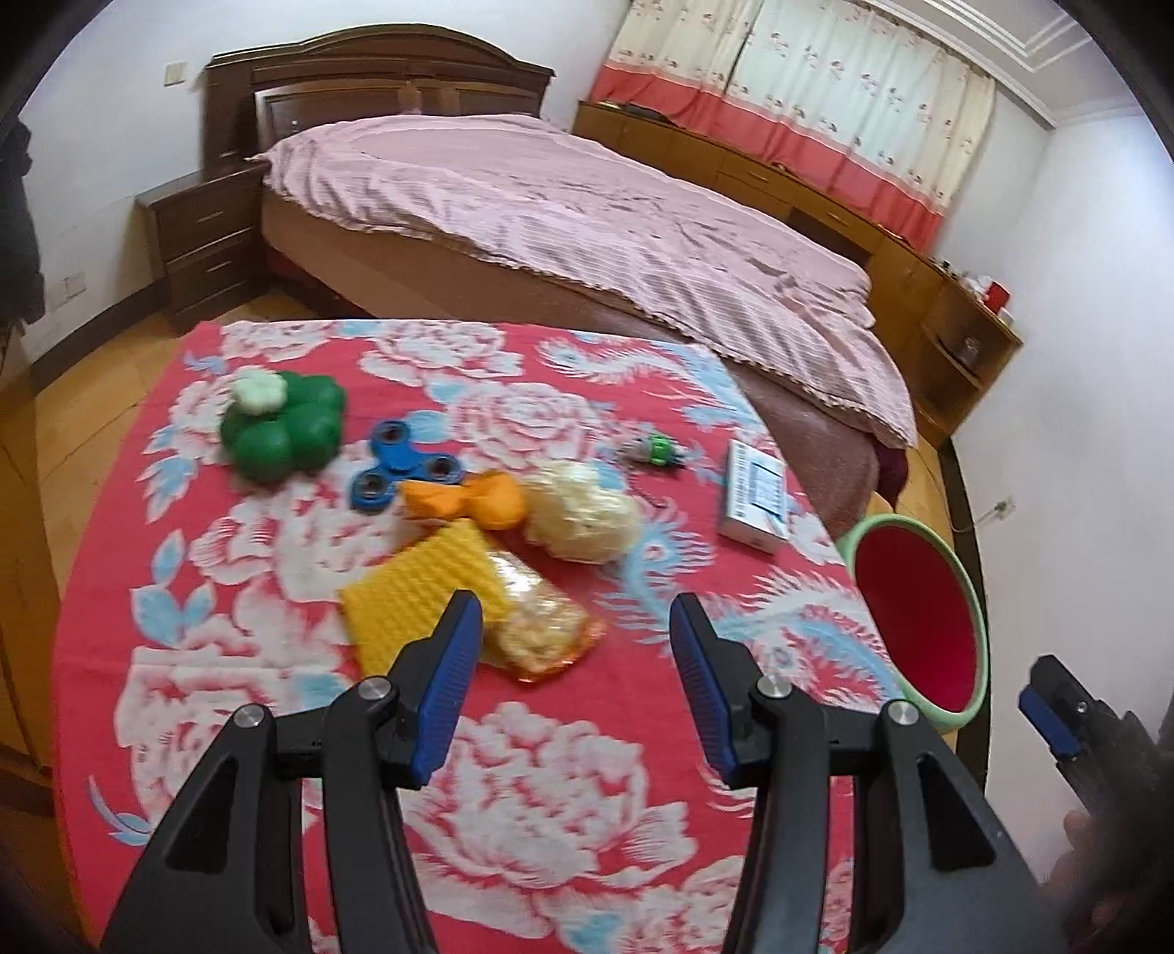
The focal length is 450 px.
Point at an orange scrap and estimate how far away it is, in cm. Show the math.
Location: (470, 500)
Opposite edges: (403, 511), (525, 497)
Span in the image = sqrt((525 - 403)**2 + (511 - 497)**2) = 123 px
Actual span ~ 6.3 cm
Distance = focal length * actual span / span in the image = 450 * 6.3 / 123 = 23.0 cm
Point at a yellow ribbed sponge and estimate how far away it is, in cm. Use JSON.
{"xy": [419, 602], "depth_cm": 19.0}
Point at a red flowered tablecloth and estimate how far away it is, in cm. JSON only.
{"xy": [588, 793], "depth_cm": 17.6}
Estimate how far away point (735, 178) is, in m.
2.296
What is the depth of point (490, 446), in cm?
30.3
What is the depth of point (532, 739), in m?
0.189
